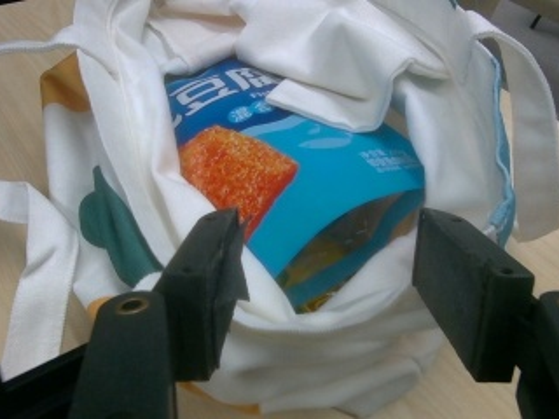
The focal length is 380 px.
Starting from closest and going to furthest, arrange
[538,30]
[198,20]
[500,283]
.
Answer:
1. [500,283]
2. [198,20]
3. [538,30]

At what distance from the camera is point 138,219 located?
0.158 metres

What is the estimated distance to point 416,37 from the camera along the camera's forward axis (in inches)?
8.90

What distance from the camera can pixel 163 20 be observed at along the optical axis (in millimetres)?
311

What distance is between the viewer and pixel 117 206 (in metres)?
0.168

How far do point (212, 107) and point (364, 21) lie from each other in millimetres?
111

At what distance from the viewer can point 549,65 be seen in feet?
6.204

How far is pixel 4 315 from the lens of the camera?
0.762ft

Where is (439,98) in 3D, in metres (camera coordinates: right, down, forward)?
(0.090, -0.062, 0.210)

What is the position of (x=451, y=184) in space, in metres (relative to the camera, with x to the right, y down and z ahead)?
(0.086, -0.013, 0.186)

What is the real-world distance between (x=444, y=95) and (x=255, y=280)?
148 mm

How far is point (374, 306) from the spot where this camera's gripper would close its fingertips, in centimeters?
5.2

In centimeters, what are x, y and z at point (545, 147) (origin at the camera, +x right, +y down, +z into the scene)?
(14.2, -3.3, 19.5)

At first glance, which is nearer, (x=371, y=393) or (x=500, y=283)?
(x=500, y=283)

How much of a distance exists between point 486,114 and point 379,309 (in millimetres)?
112

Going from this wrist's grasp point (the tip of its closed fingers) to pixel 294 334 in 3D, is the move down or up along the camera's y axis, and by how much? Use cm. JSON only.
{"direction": "down", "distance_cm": 3.7}

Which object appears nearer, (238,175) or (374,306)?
(374,306)

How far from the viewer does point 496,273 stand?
0.225ft

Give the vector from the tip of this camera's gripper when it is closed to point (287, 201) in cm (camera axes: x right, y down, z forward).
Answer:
(-0.9, -1.0, 6.5)

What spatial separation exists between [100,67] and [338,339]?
0.201 metres

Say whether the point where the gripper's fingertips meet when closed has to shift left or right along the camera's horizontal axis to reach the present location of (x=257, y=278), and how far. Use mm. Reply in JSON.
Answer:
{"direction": "left", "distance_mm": 22}

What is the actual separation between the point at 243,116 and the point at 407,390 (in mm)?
182

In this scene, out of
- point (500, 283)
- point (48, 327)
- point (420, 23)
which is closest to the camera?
point (500, 283)

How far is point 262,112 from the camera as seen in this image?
0.746 ft

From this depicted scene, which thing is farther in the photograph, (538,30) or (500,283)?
(538,30)

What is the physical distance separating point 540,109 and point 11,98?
41.5cm

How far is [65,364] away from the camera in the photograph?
64 millimetres
